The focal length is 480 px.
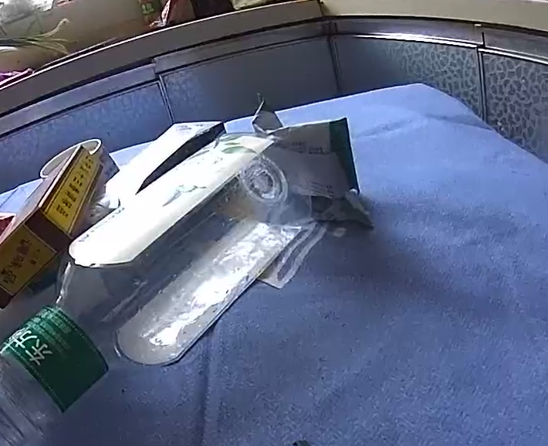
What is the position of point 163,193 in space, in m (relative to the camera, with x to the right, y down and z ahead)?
(-0.050, -0.014, 0.215)

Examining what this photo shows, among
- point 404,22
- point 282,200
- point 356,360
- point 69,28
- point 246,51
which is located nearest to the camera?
point 356,360

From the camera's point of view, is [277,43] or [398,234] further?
[277,43]

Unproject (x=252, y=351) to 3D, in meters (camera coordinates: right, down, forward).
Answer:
(-0.009, 0.057, 0.207)

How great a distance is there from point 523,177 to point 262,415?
0.233 meters

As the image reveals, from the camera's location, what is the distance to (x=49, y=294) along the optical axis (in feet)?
0.717

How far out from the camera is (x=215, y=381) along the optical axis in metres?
0.194

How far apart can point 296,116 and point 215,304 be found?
290 mm

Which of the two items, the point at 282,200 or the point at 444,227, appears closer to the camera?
the point at 444,227

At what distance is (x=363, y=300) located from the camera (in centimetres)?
22.3

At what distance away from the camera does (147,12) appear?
46.65 inches

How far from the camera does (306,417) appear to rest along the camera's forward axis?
0.172 meters

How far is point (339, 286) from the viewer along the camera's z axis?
23.5 centimetres

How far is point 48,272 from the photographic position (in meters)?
0.211

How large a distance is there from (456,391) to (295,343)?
0.075 metres

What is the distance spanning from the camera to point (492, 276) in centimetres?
21.6

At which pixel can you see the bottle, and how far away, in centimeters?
(64, 359), 16.2 centimeters

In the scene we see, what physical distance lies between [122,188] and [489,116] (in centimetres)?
60.3
